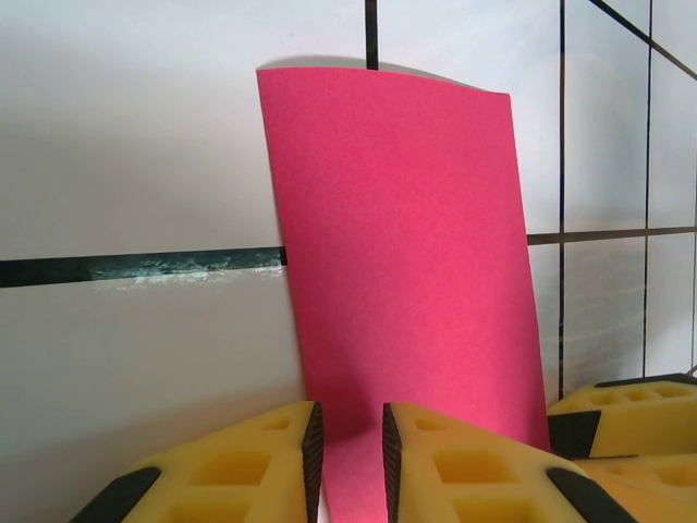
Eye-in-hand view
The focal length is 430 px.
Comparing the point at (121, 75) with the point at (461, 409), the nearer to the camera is the point at (121, 75).
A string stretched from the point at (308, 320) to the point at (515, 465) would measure 4.9 cm.
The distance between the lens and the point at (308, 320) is 9.5 cm.
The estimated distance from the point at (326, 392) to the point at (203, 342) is 3.2 cm.
